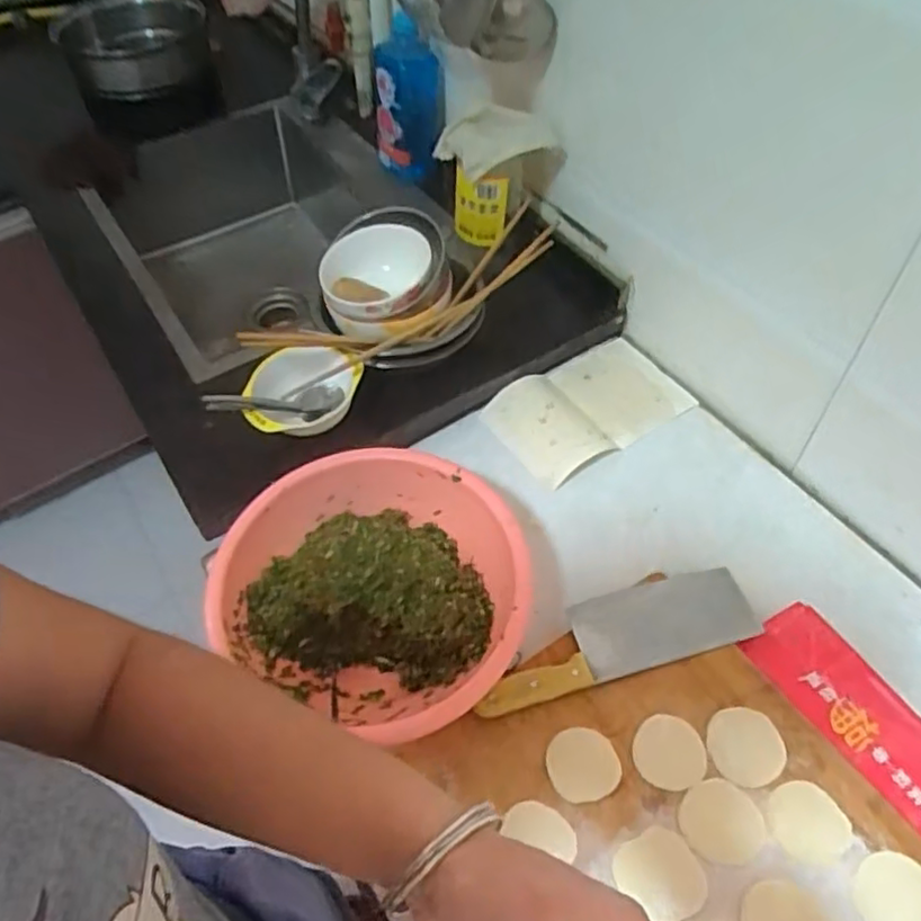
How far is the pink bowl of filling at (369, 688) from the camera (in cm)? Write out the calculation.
Edges: (203, 596), (532, 596)
True size ~ 32.4 cm
Size in the image = 532 - 203 = 329 px
Focal length ~ 720 px
Depth = focal length * true size / size in the image = 720 * 32.4 / 329 = 70.9 cm
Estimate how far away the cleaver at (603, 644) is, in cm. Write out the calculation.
Edges: (474, 706), (758, 618)
True size ~ 28.1 cm
Size in the image = sqrt((758 - 474)**2 + (706 - 618)**2) = 297 px
Depth = focal length * true size / size in the image = 720 * 28.1 / 297 = 68.1 cm
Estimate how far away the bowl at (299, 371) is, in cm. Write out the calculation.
Edges: (243, 389), (357, 389)
True size ~ 12.8 cm
Size in the image = 357 - 243 = 114 px
Depth = focal length * true size / size in the image = 720 * 12.8 / 114 = 80.8 cm
